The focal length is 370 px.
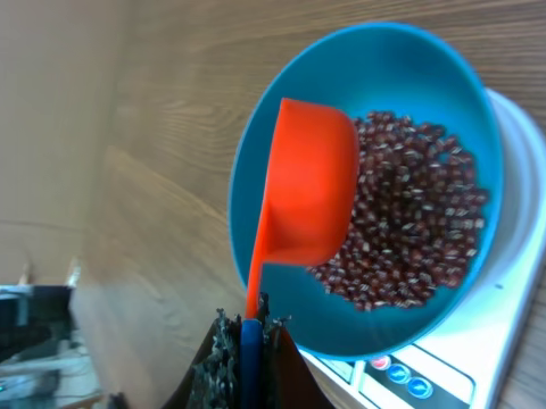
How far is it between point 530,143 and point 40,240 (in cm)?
97.4

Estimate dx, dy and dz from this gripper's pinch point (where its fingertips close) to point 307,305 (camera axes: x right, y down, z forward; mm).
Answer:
(25, 28, 135)

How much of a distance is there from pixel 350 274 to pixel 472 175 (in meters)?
0.09

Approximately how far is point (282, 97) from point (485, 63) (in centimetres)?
13.1

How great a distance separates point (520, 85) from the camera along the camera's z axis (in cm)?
22.2

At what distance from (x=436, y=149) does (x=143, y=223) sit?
0.52 m

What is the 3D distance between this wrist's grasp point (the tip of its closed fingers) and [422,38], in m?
0.14

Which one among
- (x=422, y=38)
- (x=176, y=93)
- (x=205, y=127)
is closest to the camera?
(x=422, y=38)

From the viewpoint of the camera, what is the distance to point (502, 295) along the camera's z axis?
195mm

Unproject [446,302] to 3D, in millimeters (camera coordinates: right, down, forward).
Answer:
(87, 50, 189)

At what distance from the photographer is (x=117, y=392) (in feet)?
2.02

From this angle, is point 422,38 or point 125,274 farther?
point 125,274

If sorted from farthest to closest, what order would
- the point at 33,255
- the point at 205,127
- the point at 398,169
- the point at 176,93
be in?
the point at 33,255
the point at 176,93
the point at 205,127
the point at 398,169

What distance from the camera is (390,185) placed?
0.22 m

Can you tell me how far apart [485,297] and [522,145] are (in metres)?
0.08

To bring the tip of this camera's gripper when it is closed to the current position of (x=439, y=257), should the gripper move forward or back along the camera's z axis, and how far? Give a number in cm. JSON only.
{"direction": "forward", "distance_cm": 10.3}

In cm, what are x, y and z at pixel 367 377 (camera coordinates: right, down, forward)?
(6.5, 11.8, 25.4)

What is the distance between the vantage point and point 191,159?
520 millimetres

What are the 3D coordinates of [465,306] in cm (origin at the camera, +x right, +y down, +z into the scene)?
(10.6, 5.6, 20.6)

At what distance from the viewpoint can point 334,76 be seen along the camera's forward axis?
228 millimetres

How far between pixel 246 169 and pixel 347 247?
8.6 cm

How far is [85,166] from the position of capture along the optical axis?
2.864ft

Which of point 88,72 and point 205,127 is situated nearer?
point 205,127

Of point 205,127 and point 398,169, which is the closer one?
point 398,169

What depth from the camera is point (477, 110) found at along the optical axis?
17.8 cm

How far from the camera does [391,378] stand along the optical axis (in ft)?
0.79

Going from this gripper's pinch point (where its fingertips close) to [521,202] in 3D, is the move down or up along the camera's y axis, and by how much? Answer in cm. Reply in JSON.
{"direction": "up", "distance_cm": 3.5}
